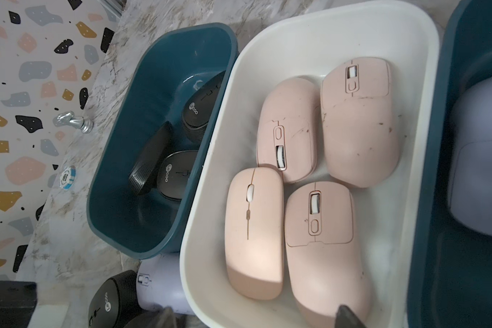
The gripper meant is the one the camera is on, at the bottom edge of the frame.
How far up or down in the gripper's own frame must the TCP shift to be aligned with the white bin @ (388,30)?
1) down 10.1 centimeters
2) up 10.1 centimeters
2
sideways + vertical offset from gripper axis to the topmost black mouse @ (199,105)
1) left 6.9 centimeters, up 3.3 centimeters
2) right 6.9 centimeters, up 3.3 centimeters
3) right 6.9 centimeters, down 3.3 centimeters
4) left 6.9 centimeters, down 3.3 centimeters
1
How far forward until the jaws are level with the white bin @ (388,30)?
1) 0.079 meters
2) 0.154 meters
2
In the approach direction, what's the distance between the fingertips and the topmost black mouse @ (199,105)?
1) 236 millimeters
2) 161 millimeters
1
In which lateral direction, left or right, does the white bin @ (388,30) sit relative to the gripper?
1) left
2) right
2
